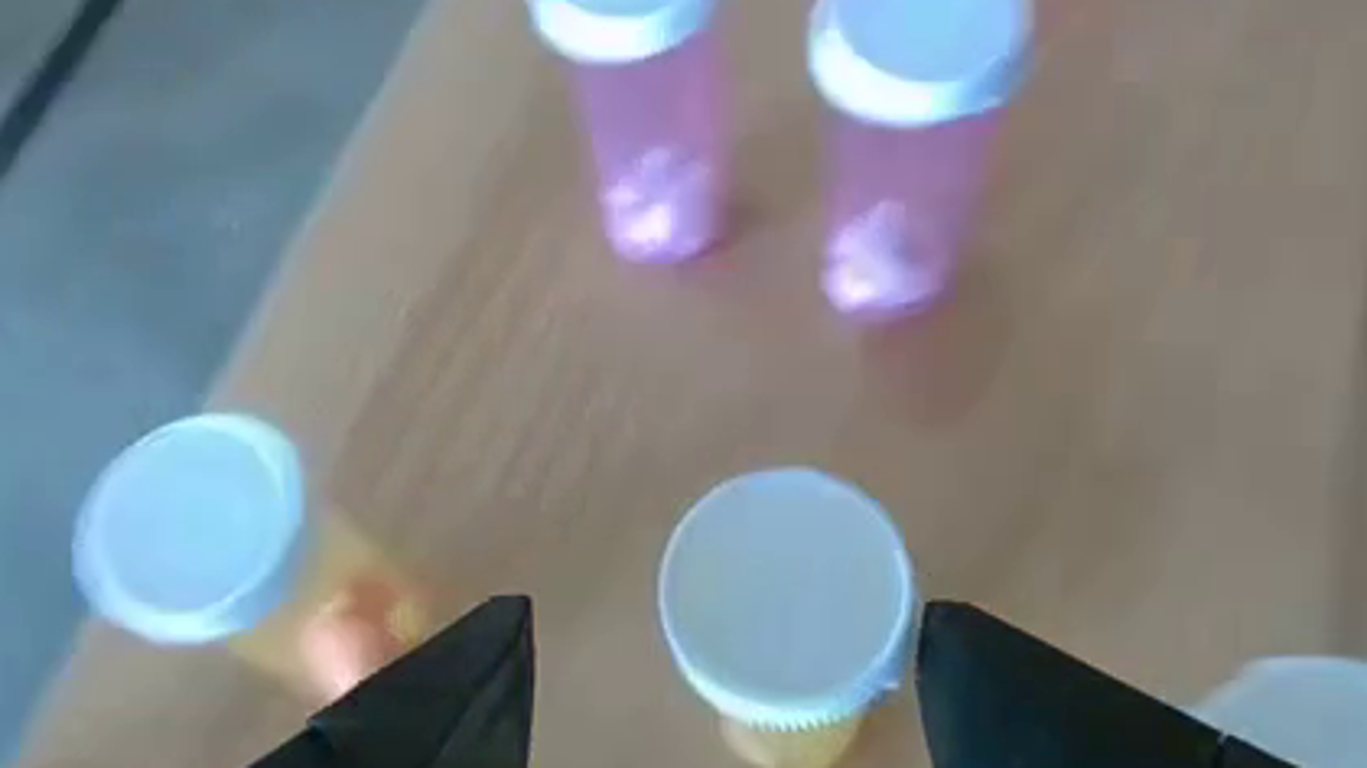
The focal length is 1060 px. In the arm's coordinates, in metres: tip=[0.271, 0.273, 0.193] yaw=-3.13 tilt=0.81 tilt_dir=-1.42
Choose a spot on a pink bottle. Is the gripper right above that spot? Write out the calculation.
Pink bottle: at (922, 17)
Going straight down, the gripper lands at: (748, 651)
Error right in the image ~ 0.027 m
Error up in the image ~ 0.082 m
Image right, in the arm's axes = (cos(yaw), sin(yaw)) = (cos(-3.13), sin(-3.13)) = (-1.000, -0.012)
Image up, in the arm's axes = (-sin(yaw), cos(yaw)) = (0.012, -1.000)
Move = error right * image right + error up * image up = 0.027 * (-1.000, -0.012) + 0.082 * (0.012, -1.000) = (-0.026, -0.082) m
New position = tip + move = (0.271, 0.273) + (-0.026, -0.082) = (0.245, 0.191) m
Distance to move = sqrt((-0.026)**2 + (-0.082)**2) = 0.086 m
Lined up (within 0.02 m)? 0.086 >= 0.02, so no
